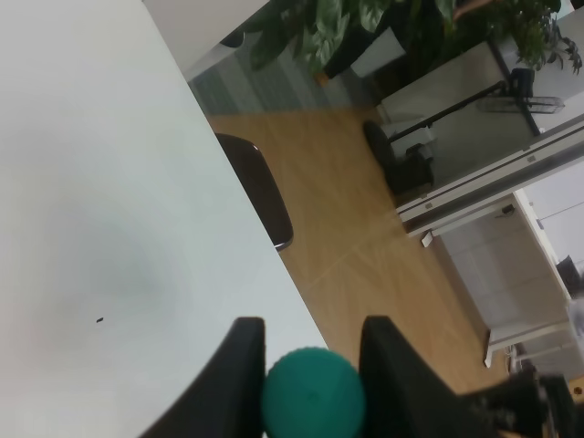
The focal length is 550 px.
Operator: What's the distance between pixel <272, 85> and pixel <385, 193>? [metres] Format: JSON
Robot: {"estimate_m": 1.15}
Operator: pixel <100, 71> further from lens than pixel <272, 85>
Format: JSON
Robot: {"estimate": false}
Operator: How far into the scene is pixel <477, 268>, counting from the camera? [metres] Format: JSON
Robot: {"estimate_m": 4.19}
